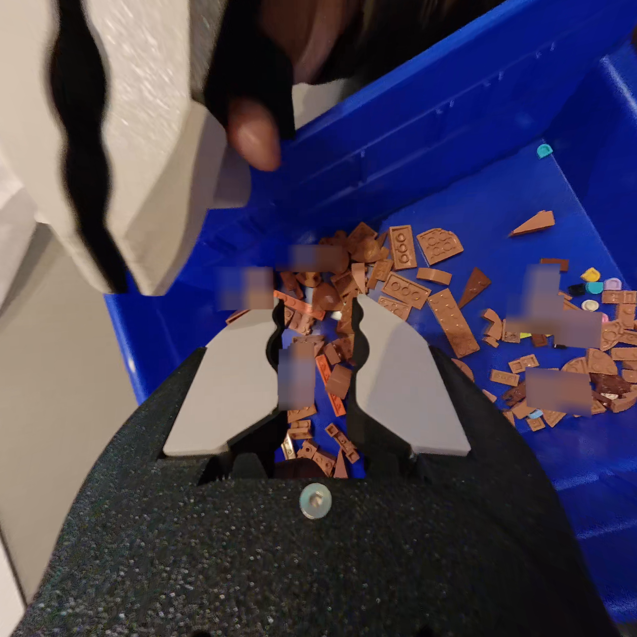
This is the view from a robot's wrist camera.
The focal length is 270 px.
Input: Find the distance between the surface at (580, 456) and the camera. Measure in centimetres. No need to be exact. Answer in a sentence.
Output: The scene depth at the surface at (580, 456) is 15 centimetres.
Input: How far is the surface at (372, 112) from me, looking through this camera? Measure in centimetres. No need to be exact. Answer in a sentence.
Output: The surface at (372, 112) sits 12 centimetres from the camera.
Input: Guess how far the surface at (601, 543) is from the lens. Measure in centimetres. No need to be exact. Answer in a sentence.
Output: From the lens, the surface at (601, 543) is about 11 centimetres away.
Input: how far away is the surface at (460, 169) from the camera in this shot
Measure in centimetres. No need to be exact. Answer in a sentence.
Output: From the lens, the surface at (460, 169) is about 19 centimetres away.
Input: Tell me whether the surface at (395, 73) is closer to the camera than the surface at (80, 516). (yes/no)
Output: no
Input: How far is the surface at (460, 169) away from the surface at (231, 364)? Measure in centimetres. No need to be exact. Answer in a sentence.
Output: Between the surface at (460, 169) and the surface at (231, 364), the distance is 20 centimetres.
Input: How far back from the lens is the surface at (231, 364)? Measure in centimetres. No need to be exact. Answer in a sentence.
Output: The camera sees the surface at (231, 364) at a depth of 9 centimetres.
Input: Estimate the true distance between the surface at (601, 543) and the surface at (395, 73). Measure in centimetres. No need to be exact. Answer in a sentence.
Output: The surface at (601, 543) and the surface at (395, 73) sit about 21 centimetres from each other.
